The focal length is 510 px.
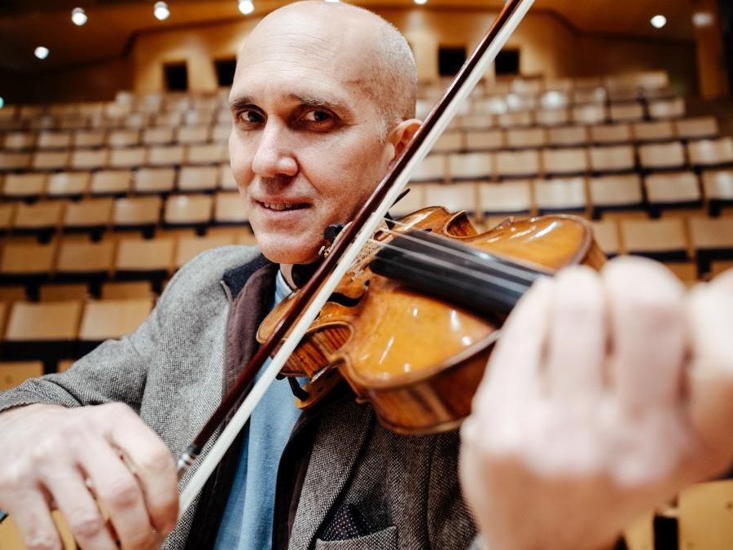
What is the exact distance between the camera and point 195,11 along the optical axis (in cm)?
671

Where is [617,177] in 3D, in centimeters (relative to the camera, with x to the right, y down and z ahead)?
(164, -64, 324)

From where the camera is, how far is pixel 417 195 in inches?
124

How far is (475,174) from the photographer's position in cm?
368

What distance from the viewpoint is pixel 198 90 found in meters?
6.95

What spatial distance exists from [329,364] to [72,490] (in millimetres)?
212

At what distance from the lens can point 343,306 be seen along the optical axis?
0.55 metres

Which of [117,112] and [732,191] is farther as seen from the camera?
[117,112]

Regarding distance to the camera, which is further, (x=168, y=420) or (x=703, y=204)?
(x=703, y=204)

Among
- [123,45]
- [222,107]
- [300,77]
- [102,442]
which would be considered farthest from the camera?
[123,45]

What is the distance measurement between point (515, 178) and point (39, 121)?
5.20 m

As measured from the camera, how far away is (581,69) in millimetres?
6725

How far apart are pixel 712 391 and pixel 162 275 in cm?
298

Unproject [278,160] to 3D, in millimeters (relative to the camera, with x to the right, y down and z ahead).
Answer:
(-101, -131, 602)

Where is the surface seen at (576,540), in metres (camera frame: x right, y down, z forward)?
(0.11, 0.13, 0.25)

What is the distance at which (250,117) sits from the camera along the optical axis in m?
0.65

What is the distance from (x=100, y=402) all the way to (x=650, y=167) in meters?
3.74

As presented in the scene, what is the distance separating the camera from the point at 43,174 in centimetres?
425

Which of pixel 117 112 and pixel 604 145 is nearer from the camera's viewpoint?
pixel 604 145

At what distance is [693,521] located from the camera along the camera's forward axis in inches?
43.4

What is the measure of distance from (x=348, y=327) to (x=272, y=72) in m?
0.32

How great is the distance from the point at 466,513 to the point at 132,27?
8185 millimetres

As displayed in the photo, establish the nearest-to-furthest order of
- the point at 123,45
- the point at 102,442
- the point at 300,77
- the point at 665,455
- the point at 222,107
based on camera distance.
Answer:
the point at 665,455, the point at 102,442, the point at 300,77, the point at 222,107, the point at 123,45
